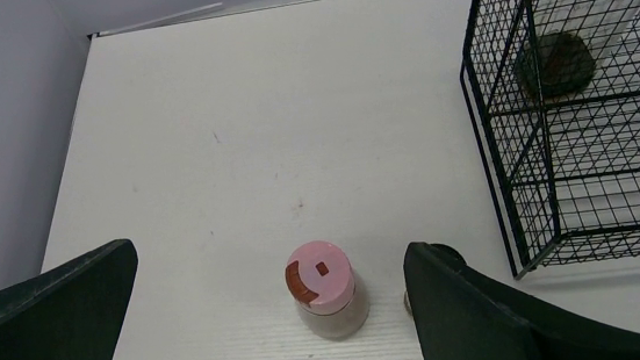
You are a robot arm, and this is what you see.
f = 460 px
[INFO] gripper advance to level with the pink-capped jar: 6.0 centimetres
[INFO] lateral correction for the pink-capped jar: Right
